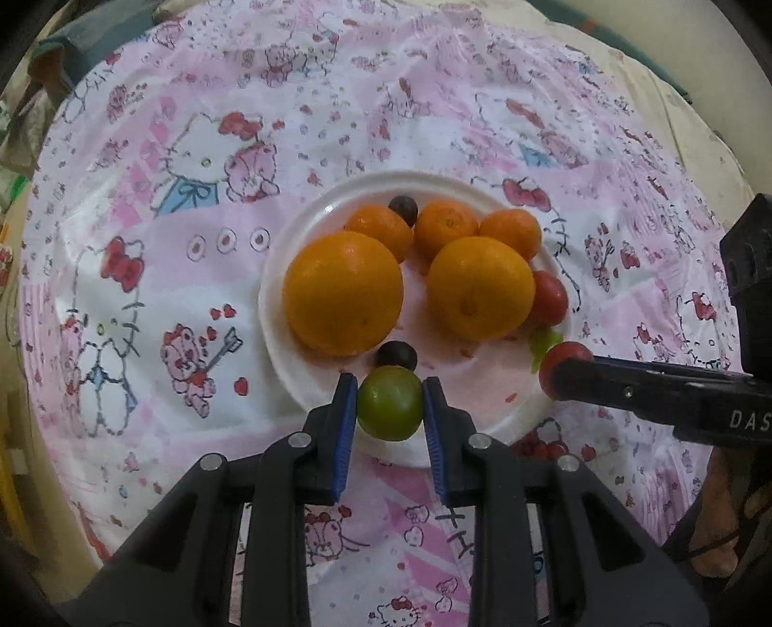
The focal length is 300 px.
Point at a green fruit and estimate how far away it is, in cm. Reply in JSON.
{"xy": [390, 401], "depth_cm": 10.6}
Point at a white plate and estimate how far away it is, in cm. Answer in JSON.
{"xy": [481, 379], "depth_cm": 17.3}
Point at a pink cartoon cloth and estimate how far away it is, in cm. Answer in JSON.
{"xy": [181, 155], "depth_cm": 18.3}
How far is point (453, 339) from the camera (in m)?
0.18
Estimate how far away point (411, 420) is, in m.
0.11
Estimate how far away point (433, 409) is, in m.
0.09
